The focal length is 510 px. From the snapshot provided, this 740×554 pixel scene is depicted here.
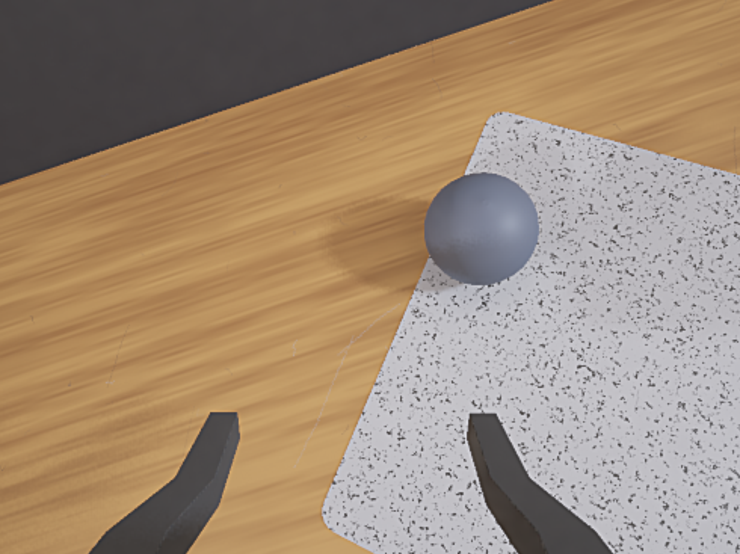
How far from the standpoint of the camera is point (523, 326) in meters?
0.268

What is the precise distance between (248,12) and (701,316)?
2.158 ft

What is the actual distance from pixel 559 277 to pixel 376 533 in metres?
0.161

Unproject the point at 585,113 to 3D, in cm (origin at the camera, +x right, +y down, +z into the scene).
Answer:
(12.9, -9.8, 30.7)

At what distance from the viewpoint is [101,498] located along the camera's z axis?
263mm

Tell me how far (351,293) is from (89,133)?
0.703 meters

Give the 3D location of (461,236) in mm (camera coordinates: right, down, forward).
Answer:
(42, -19, 234)

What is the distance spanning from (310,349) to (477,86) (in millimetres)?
194

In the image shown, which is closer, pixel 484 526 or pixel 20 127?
pixel 484 526

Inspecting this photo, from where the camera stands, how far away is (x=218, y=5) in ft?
2.174

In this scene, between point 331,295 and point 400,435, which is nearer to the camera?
point 400,435

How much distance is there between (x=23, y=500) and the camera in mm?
268

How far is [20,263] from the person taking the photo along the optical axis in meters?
0.318

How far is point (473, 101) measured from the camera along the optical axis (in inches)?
12.57

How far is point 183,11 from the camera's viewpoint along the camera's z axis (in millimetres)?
656

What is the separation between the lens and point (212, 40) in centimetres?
70.6

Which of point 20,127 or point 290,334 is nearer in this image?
point 290,334

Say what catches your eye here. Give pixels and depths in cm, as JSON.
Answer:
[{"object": "ball", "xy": [481, 228], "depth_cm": 23.1}]
